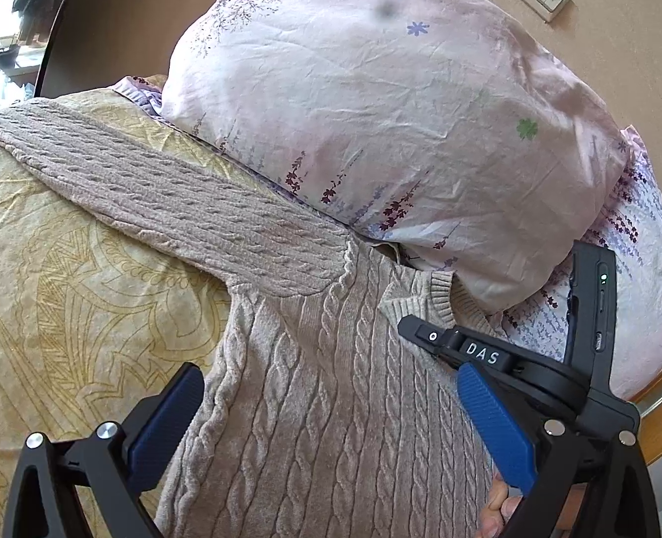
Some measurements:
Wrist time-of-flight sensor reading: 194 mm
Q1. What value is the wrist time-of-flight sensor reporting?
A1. 194 mm

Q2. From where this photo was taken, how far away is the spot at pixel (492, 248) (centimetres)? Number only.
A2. 28.9

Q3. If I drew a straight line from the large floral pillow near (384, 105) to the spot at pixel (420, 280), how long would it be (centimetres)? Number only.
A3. 18.3

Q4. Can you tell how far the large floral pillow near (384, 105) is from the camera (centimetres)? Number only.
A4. 22.8

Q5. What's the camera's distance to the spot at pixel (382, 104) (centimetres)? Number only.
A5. 22.7

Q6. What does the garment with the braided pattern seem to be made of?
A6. It seems to be made of knitted yarn.

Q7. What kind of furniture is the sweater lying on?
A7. A bed

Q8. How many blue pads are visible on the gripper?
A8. There are two blue pads.

